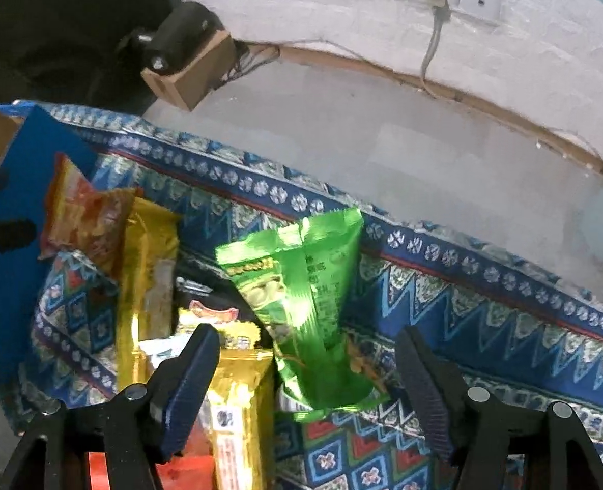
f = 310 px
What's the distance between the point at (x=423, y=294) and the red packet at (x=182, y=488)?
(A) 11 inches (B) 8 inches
(B) 8 inches

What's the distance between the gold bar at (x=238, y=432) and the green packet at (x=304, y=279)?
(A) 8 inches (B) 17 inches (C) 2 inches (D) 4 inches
(D) 4 inches

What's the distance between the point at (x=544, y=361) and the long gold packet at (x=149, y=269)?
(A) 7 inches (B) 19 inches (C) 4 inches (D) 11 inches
(D) 11 inches

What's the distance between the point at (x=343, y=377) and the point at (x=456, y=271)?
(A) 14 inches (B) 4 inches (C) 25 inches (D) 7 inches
(B) 4 inches

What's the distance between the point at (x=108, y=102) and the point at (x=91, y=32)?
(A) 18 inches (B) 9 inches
(B) 9 inches

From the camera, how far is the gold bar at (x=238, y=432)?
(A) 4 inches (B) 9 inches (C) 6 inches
(C) 6 inches

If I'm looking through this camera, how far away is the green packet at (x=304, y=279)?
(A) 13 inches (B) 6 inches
(B) 6 inches

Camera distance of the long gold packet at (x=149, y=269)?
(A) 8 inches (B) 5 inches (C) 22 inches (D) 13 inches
(A) 8 inches

